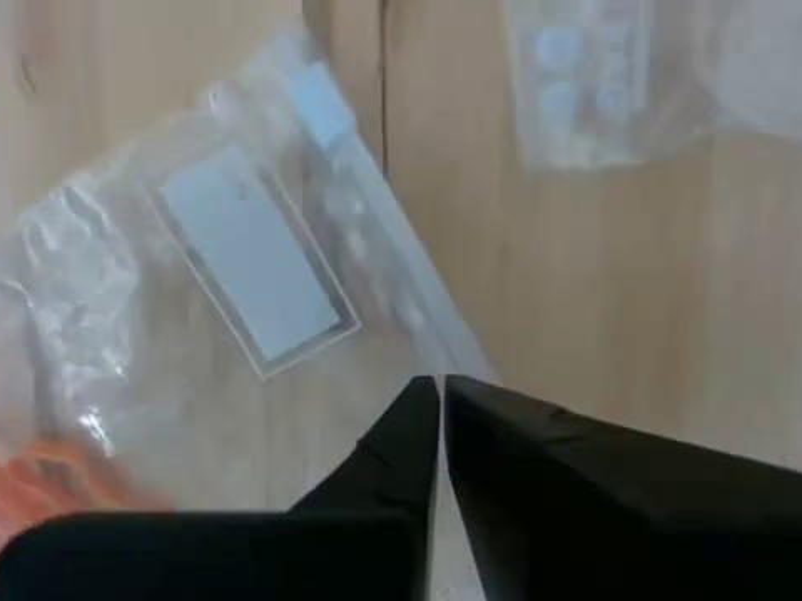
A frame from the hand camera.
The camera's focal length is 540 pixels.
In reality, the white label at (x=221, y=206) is 2.2 centimetres wide.
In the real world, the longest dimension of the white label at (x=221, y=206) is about 4.7 centimetres.
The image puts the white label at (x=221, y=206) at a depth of 12.4 centimetres.
